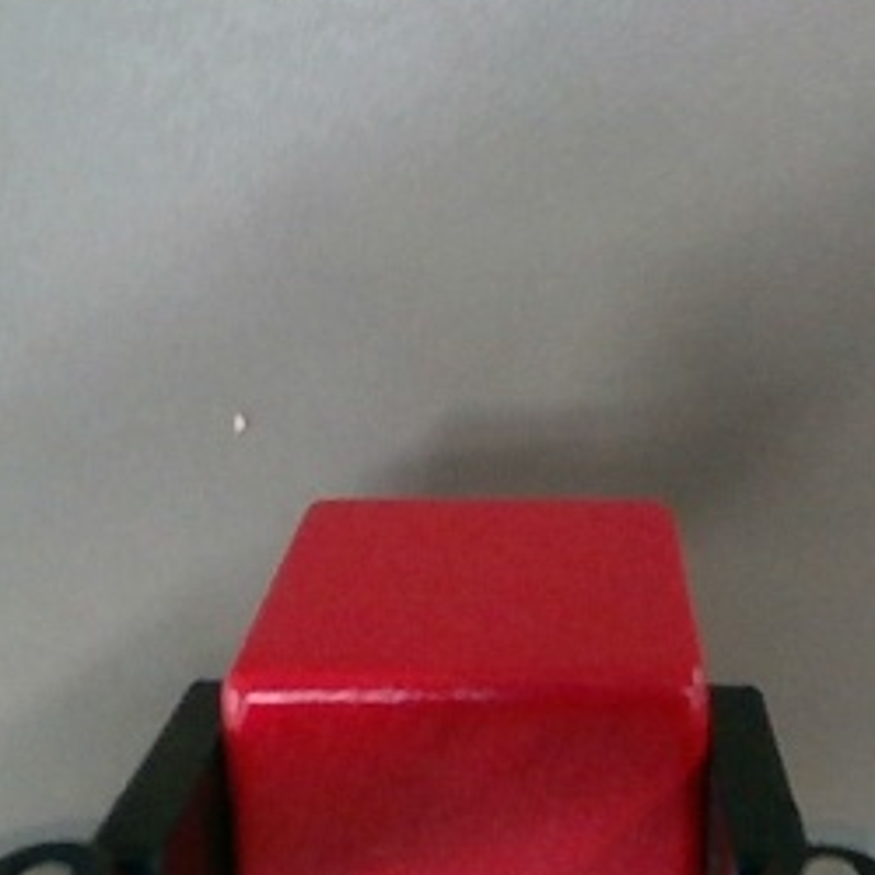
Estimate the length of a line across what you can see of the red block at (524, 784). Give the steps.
Actual span ≈ 4.8 cm
Edge pixels: (232, 784), (701, 784)
Span in pixels = 701 − 232 = 469 px
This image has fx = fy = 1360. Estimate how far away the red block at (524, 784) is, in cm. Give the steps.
Distance = focal length × actual span / span in pixels = 1360 × 4.8 / 469 = 13.9 cm
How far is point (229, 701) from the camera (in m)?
0.140
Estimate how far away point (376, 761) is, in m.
0.139
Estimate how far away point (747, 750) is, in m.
0.141
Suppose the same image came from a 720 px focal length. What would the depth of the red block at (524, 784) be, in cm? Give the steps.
Distance = focal length × actual span / span in pixels = 720 × 4.8 / 469 = 7.4 cm
